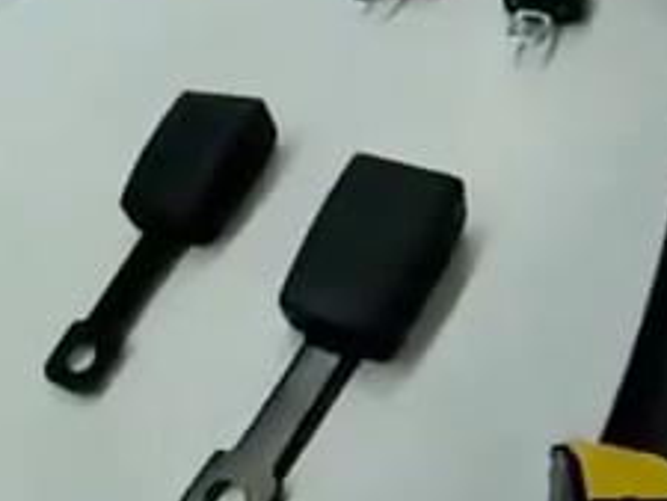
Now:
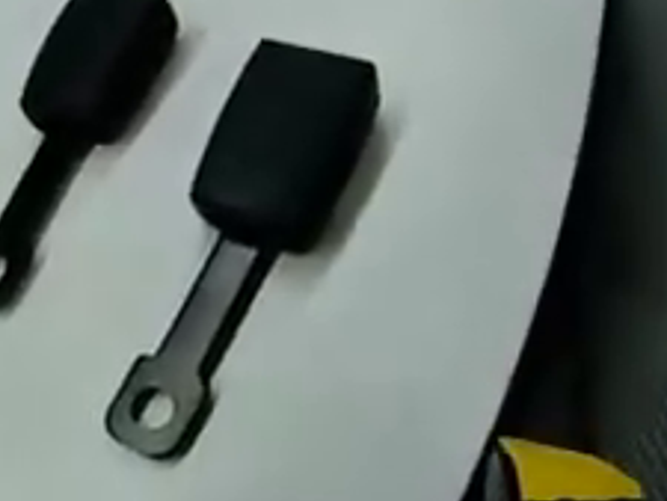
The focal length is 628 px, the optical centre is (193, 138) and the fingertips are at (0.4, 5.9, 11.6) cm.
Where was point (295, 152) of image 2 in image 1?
[381, 263]
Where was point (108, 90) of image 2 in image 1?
[205, 194]
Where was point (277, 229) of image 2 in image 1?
[360, 337]
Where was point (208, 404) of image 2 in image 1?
[280, 500]
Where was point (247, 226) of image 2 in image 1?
[331, 333]
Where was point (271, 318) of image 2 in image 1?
[348, 422]
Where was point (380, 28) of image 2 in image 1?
[472, 142]
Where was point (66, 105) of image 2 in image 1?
[164, 206]
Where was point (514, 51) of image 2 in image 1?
[598, 165]
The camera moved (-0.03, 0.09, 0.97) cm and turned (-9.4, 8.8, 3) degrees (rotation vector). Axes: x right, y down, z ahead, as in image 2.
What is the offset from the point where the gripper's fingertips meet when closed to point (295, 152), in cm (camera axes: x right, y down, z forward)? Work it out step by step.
In image 1: (381, 263)
Lens distortion: too large to triangulate
Depth by eye ≈ 21.2 cm
Right of the camera = (x − centre x) × depth / focal length = (295 − 193) × 21.2 / 628 = 3.4 cm
Down from the camera = (y − centre y) × depth / focal length = (152 − 138) × 21.2 / 628 = 0.5 cm
From the fingertips = (right, down, depth) − fingertips = (3.4, 0.5, 21.2) − (0.4, 5.9, 11.6) = (3.0, -5.4, 9.6) cm
Would the fingertips close on that exact spot? no
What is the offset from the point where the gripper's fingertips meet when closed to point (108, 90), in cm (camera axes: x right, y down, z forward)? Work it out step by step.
In image 1: (205, 194)
Lens distortion: small
Without the rotation = (205, 194) rotated by (9.4, -8.8, -3) degrees = (108, 92)
Shift in y = 92 − 90 = 2 px, too small to triangulate
Depth by eye ≈ 25.8 cm
Right of the camera = (x − centre x) × depth / focal length = (108 − 193) × 25.8 / 628 = -3.5 cm
Down from the camera = (y − centre y) × depth / focal length = (90 − 138) × 25.8 / 628 = -2.0 cm
From the fingertips = (right, down, depth) − fingertips = (-3.5, -2.0, 25.8) − (0.4, 5.9, 11.6) = (-3.9, -7.9, 14.2) cm
Would the fingertips close on that exact spot? no
